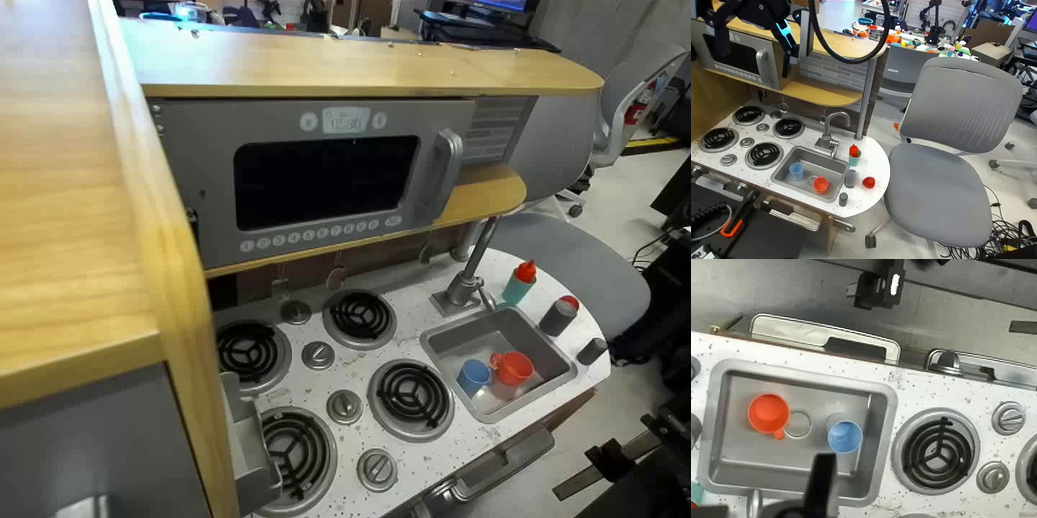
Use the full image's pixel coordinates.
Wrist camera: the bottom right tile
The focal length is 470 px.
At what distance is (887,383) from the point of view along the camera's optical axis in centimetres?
64.2

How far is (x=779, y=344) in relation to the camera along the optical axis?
62.2 centimetres

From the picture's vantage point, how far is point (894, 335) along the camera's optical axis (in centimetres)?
118.6

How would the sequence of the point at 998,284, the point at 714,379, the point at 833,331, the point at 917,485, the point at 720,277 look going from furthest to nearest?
1. the point at 720,277
2. the point at 833,331
3. the point at 917,485
4. the point at 714,379
5. the point at 998,284

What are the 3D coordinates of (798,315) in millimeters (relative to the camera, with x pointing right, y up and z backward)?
(-157, 173, -1148)

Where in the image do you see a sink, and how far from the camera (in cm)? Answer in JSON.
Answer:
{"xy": [765, 475], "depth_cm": 67.8}

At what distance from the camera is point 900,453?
25.35 inches

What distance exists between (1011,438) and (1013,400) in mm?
55

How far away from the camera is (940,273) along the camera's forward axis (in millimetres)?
486

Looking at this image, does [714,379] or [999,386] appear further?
[999,386]

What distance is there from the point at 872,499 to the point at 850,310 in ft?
2.035

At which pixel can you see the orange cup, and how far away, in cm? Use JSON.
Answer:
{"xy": [768, 413], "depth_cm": 64.9}

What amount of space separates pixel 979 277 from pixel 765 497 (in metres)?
0.398

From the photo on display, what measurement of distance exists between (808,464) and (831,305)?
0.544m

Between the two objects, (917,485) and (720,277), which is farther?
(720,277)

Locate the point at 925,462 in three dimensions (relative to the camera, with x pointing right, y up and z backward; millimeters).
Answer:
(87, -105, -652)

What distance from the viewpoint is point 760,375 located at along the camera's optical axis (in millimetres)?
632

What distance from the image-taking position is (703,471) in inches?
24.64

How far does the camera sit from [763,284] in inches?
44.30
